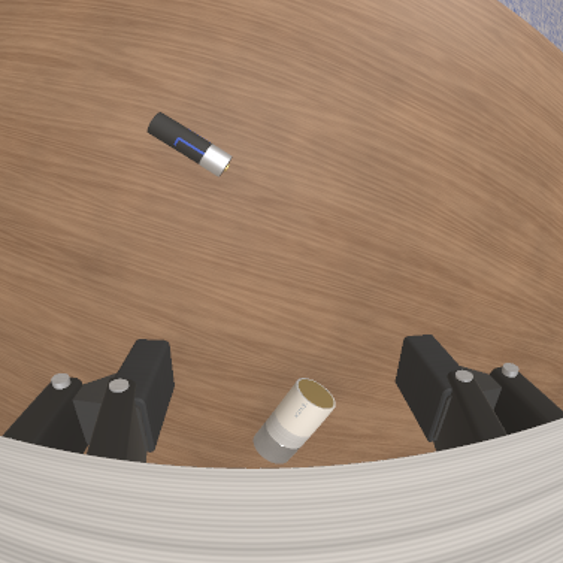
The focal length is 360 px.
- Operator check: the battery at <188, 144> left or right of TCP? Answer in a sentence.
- Relative to the end effector, the battery at <188, 144> falls on the left.
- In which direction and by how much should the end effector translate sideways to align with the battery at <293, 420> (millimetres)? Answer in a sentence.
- Measured left/right from the fingertips, the battery at <293, 420> sits 18 mm to the right.
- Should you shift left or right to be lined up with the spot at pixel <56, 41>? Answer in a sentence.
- Relative to the gripper, the spot at pixel <56, 41> is on the left.
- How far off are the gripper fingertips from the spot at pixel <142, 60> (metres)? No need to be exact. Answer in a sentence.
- The separation between the fingertips and the spot at pixel <142, 60> measures 0.19 m.
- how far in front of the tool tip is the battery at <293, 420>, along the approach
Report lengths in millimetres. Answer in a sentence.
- The axial distance from the jaws to the battery at <293, 420> is 101 mm.
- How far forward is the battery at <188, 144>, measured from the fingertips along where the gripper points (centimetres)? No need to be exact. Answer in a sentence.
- Along the gripper's pointing direction, the battery at <188, 144> lies ahead of the fingertips by 11 cm.
